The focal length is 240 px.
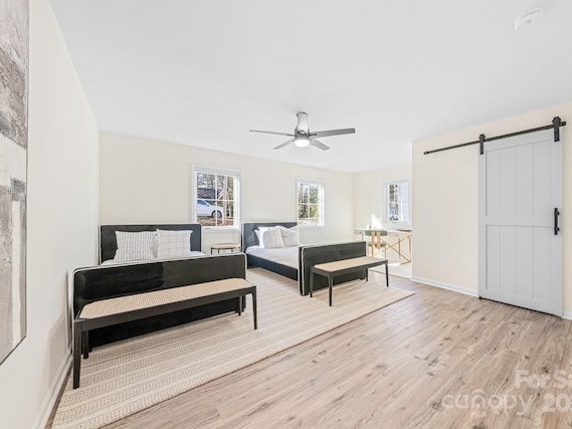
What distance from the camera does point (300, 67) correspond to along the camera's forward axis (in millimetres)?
2156

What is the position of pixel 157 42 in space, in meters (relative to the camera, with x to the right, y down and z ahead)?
(-0.99, -1.33, 1.92)

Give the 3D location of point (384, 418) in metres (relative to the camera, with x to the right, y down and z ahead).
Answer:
(0.57, 1.18, 1.37)

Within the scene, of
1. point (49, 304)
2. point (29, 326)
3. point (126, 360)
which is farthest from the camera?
point (126, 360)

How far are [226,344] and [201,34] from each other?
2.49 meters

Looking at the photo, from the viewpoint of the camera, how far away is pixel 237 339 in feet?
7.33

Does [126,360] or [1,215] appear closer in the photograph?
[1,215]

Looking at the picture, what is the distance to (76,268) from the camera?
2137 millimetres

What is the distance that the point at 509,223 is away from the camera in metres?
2.96

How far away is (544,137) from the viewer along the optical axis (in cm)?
270

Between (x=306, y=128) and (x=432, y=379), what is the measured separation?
9.22 feet

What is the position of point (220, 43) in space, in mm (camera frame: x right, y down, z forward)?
(-495, -1318, 1894)

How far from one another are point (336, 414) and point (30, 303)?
5.68ft

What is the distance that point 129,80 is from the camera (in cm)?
249

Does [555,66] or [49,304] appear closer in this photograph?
[49,304]

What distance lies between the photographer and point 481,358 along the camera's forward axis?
1.89 metres

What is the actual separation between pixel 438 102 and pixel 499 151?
1180 mm

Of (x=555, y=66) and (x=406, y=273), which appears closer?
(x=555, y=66)

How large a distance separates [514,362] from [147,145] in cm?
545

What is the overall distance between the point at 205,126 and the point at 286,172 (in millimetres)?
2673

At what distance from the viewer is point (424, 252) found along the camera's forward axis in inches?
155

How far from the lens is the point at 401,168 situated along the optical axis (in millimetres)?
6053

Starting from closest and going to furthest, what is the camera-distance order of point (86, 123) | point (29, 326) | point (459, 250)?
point (29, 326), point (86, 123), point (459, 250)
